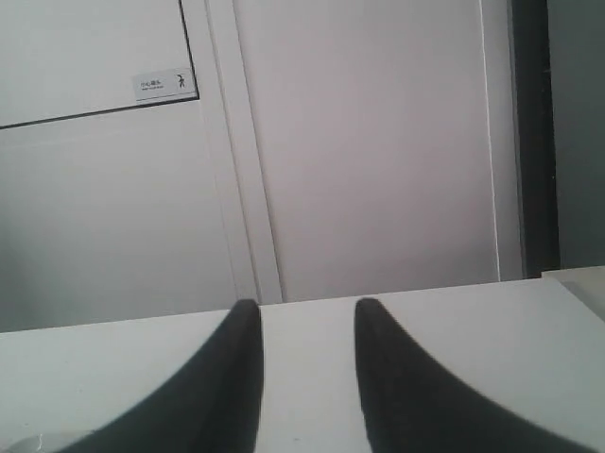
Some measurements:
Estimate the camera's range to point (x=415, y=128). Use a full sentence.
From the viewpoint of this photo, point (x=415, y=128) is 1046 millimeters away.
camera to point (x=197, y=299) distance pls
Use a full sentence.
Measured from the camera, point (x=197, y=299) is 1170 millimeters away.
Which one is less deep in the scene, point (x=177, y=303) or point (x=60, y=335)? Use a full sentence.
Of the two, point (x=177, y=303) and point (x=60, y=335), the one nearest the camera is point (x=60, y=335).
Could you estimate how far point (x=510, y=247) is from the camera? Use a full sentence.
The camera is separated from point (x=510, y=247) by 1105 millimeters.
Estimate the camera's range to point (x=69, y=216). Use a full sentence.
Measured from the camera, point (x=69, y=216) is 1130 millimeters away.
How far off is point (x=379, y=175) from whoever took this picture? Use a full sentence.
Relative to the camera, point (x=379, y=175) sits at a depth of 1076 millimeters.
